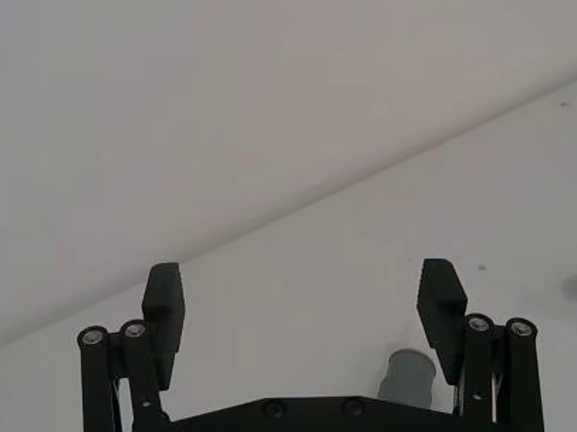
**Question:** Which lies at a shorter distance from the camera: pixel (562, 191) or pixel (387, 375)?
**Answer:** pixel (387, 375)

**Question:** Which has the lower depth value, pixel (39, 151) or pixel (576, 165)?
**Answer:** pixel (39, 151)

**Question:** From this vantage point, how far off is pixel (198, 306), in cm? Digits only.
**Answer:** 34.8

